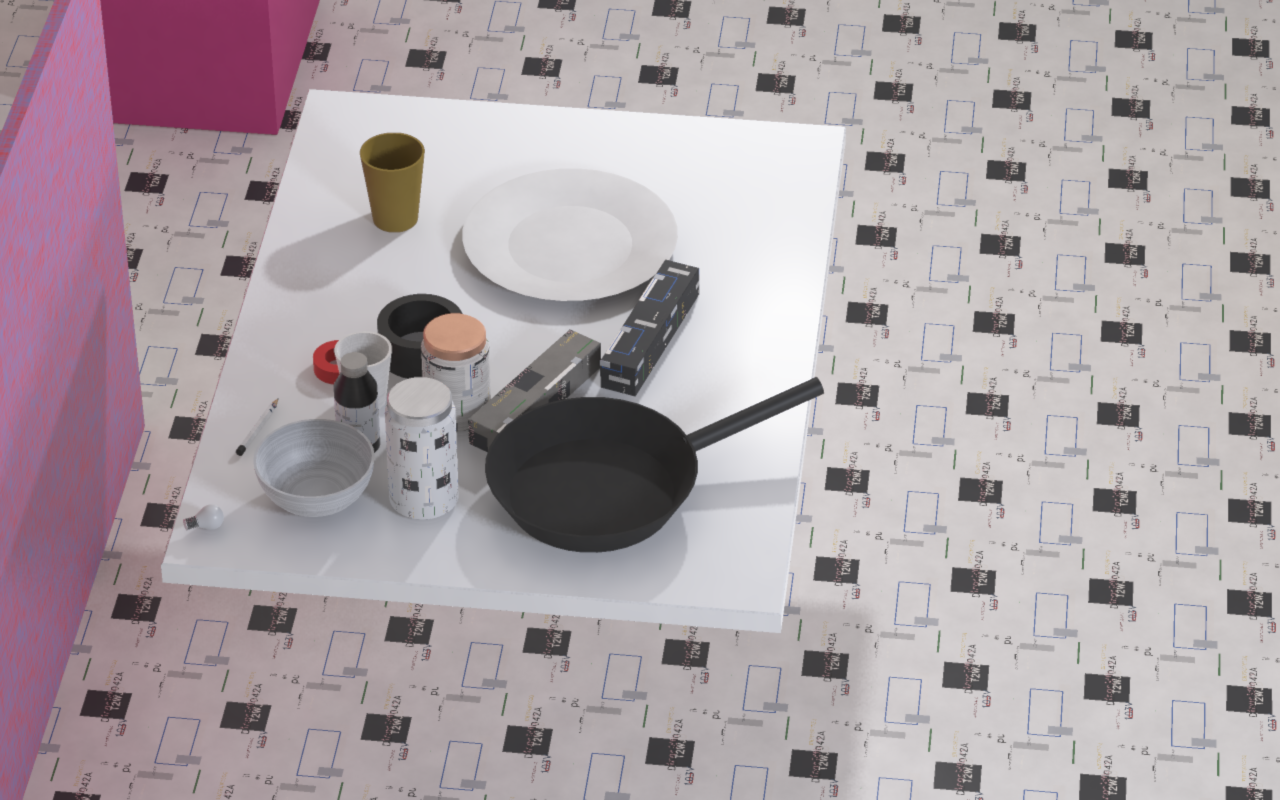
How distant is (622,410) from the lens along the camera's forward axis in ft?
14.953

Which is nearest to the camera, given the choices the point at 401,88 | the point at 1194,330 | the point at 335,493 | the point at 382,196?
the point at 335,493

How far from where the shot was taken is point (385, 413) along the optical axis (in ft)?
14.447

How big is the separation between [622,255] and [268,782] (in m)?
0.811

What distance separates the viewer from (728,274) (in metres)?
4.807

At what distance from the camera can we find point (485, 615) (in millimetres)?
5230

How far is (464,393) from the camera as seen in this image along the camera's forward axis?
178.82 inches

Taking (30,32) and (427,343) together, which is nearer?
(427,343)

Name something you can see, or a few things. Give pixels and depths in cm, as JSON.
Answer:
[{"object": "cup", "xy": [393, 179], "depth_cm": 480.3}, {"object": "jar", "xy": [458, 362], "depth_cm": 451.6}]

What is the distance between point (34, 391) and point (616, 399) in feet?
2.563

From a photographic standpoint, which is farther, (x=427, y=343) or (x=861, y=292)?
(x=861, y=292)

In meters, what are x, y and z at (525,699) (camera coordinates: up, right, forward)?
(-0.385, -0.147, 5.111)

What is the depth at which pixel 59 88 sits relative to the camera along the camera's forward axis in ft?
16.017

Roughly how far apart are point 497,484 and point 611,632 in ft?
2.533

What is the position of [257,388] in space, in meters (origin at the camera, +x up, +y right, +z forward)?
(0.013, -0.446, 4.643)

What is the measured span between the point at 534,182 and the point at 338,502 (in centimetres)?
65.8

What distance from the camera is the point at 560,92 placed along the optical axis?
20.088ft

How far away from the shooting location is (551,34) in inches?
245.71
